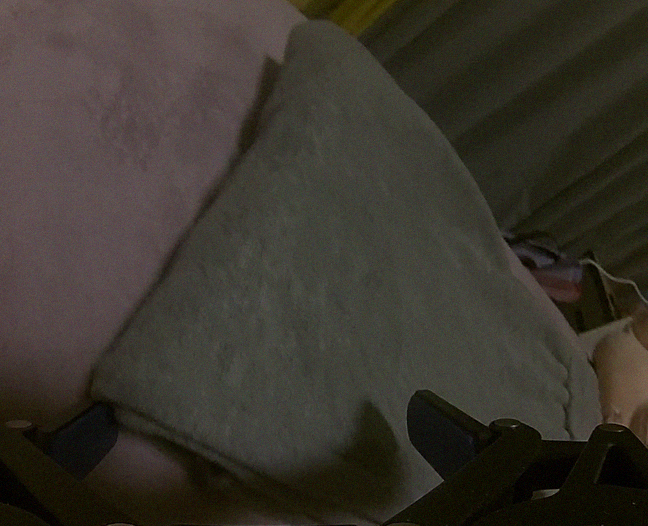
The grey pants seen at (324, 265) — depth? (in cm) 17 cm.
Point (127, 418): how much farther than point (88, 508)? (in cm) 5 cm.
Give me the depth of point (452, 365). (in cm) 21 cm.
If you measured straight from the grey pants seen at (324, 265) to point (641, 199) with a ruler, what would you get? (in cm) 150 cm.
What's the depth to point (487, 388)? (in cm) 23 cm.
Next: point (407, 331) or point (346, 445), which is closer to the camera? Point (346, 445).
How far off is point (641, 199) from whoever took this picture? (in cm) 127 cm.
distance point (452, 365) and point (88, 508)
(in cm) 18 cm.
